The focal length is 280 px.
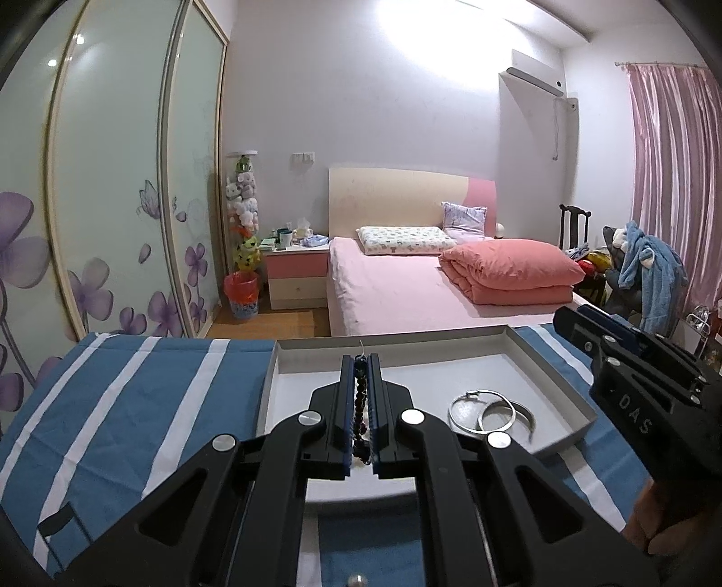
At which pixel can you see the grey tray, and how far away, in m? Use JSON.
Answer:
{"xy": [535, 366], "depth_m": 0.298}

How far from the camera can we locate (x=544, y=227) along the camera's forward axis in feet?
8.020

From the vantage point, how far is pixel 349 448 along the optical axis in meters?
0.072

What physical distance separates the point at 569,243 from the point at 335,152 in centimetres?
229.0

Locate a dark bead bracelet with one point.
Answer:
[361,397]

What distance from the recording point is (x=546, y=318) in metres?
1.072

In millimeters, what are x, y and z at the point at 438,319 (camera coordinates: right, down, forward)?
(311, 103, 1080)

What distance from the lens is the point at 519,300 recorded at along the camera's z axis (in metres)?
1.168

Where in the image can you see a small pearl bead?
(355, 579)

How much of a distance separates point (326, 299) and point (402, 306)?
94.3 cm

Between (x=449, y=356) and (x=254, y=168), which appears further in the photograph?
(x=254, y=168)

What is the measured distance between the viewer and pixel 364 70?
170.5 centimetres

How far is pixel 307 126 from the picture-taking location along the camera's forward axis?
1.838 m

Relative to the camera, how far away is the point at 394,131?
1945 millimetres

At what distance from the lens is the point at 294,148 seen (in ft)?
6.207

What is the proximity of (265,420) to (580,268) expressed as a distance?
1.577 m

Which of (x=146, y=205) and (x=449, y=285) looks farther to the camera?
(x=449, y=285)

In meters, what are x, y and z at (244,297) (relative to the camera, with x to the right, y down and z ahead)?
(-0.796, 0.028, 1.802)

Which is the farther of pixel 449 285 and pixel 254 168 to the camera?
pixel 254 168

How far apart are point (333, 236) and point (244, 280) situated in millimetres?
759
